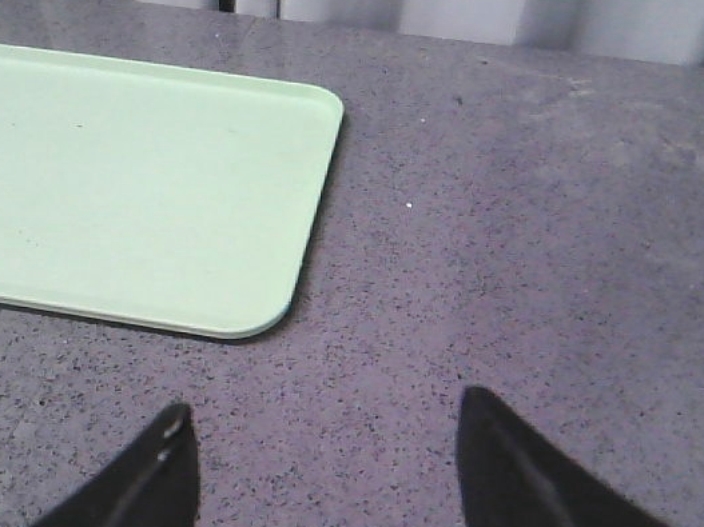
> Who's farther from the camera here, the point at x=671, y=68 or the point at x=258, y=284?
point at x=671, y=68
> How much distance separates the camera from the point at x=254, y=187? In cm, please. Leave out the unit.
45.6
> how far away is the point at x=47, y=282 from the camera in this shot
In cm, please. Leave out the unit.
37.9
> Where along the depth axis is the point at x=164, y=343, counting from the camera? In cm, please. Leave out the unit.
35.7
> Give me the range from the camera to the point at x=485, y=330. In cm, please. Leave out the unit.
38.3
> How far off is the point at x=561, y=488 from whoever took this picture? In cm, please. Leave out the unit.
8.1
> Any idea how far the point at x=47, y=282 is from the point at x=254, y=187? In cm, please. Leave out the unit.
14.9
